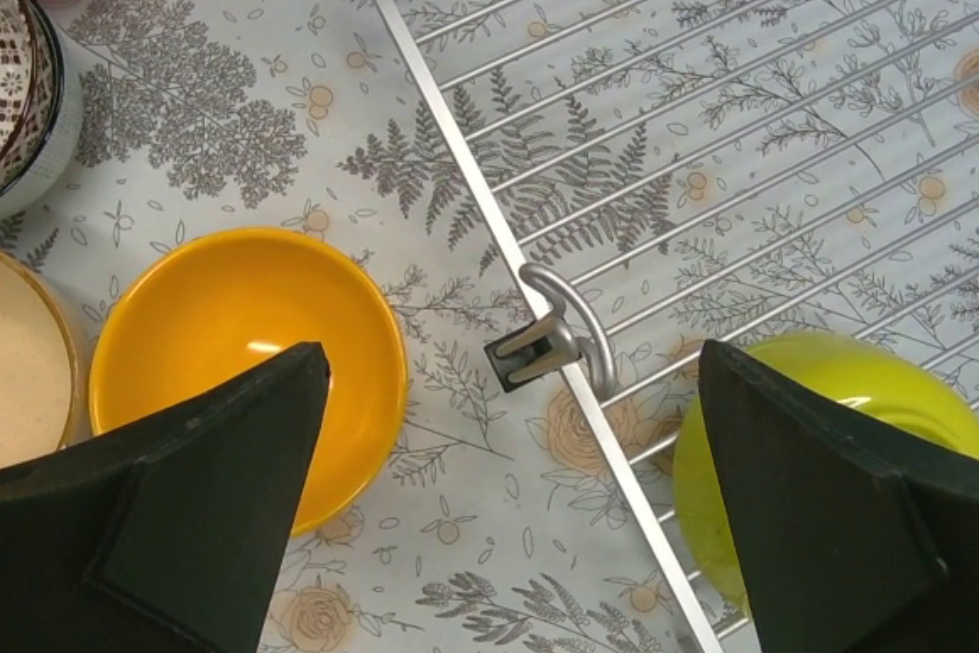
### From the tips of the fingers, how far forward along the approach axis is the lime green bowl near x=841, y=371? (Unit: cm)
Only counting the approach direction, the lime green bowl near x=841, y=371 is forward of the fingertip plane by 3.5 centimetres.

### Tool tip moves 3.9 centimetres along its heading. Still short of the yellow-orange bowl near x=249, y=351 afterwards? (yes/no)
yes

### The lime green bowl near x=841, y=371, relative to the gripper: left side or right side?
The side of the gripper that the lime green bowl near x=841, y=371 is on is the right.

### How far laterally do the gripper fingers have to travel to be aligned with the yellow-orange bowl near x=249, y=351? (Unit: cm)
With respect to the gripper tips, the lateral displacement of the yellow-orange bowl near x=249, y=351 is 10.8 centimetres to the left.

